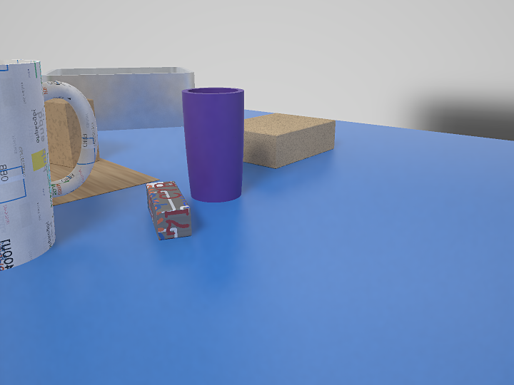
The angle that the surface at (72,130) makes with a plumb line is 1 deg.
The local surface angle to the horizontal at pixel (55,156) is 90 deg.
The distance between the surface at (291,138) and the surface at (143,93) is 10 inches.
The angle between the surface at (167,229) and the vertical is 0 deg.
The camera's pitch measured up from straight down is 71 deg.
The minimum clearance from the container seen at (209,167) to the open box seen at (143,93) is 11 inches.
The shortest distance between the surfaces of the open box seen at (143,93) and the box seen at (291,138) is 6 inches.
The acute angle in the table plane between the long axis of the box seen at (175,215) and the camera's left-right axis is 71 deg.
